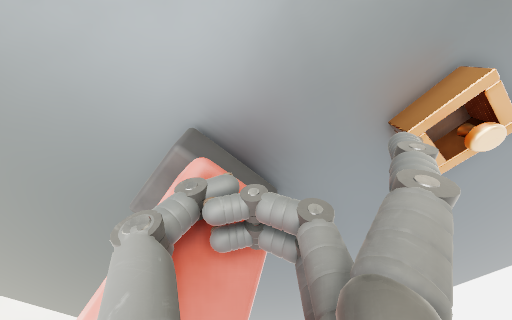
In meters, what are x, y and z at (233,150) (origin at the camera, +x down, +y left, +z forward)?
(-0.011, 0.025, 0.210)

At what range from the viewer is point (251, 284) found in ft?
0.425

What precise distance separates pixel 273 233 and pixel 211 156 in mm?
99

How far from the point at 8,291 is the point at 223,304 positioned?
570mm

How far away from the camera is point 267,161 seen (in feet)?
0.711

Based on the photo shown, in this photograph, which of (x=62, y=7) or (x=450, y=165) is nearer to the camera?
(x=62, y=7)

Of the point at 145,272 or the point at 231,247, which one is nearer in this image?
the point at 145,272

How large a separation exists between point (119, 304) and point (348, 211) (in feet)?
0.860

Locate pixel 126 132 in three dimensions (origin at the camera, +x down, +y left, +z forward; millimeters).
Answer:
(-30, 139, 200)

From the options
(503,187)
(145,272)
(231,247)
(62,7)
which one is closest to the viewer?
(145,272)

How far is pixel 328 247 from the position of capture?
0.070 m

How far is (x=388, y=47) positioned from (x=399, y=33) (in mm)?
11

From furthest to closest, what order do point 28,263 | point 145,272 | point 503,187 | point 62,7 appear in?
1. point 28,263
2. point 503,187
3. point 62,7
4. point 145,272

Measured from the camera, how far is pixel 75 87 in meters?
0.178

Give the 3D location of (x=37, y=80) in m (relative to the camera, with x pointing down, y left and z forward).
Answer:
(-0.075, 0.205, 0.175)

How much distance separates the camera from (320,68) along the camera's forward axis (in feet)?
0.550

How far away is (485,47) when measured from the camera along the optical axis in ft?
0.520

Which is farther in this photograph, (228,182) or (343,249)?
(228,182)

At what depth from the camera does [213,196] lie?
4.38 inches

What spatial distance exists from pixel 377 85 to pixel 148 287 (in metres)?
0.218

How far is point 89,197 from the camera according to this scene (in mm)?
247

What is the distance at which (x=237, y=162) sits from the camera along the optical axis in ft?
0.676
